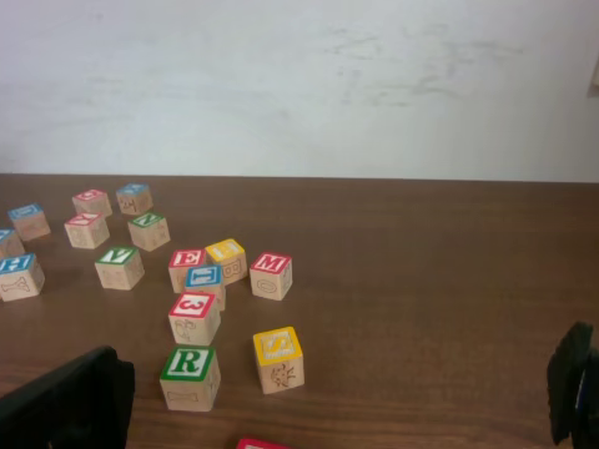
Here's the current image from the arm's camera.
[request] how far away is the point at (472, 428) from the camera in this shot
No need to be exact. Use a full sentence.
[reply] The camera sees the point at (472, 428) at a depth of 26 centimeters.
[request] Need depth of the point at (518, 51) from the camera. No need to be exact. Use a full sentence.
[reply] The estimated depth of the point at (518, 51) from the camera is 51 centimeters.
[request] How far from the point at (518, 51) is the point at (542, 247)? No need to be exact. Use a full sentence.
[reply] In the real scene, the point at (542, 247) and the point at (518, 51) are separated by 26 centimeters, point to point.
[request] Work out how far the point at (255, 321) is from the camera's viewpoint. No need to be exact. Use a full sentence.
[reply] The camera is separated from the point at (255, 321) by 36 centimeters.
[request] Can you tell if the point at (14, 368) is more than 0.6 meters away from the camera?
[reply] No.
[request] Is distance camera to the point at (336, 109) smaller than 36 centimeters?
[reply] No.
